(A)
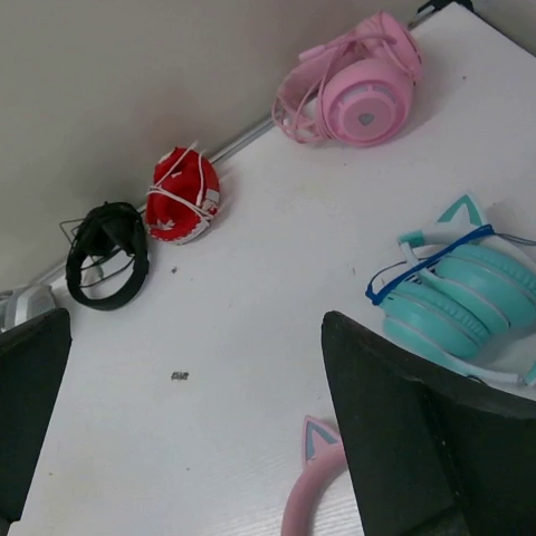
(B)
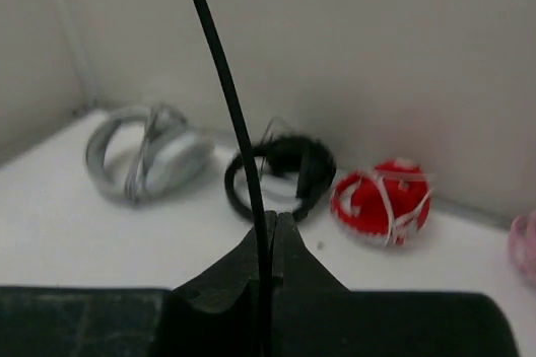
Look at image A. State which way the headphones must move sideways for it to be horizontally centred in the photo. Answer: Left
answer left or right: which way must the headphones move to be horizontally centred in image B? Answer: Right
